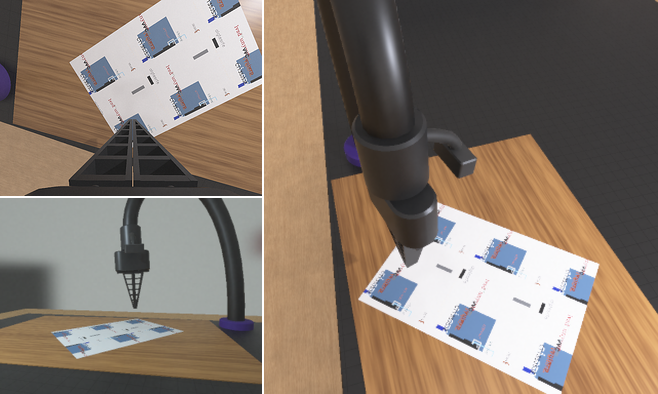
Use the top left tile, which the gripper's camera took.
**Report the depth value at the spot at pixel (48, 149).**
Approx. 1.089 m.

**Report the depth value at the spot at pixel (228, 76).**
Approx. 0.197 m.

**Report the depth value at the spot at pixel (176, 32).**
Approx. 0.191 m.

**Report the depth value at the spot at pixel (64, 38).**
Approx. 0.206 m.

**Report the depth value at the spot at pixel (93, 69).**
Approx. 0.211 m.

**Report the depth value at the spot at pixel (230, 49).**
Approx. 0.190 m.

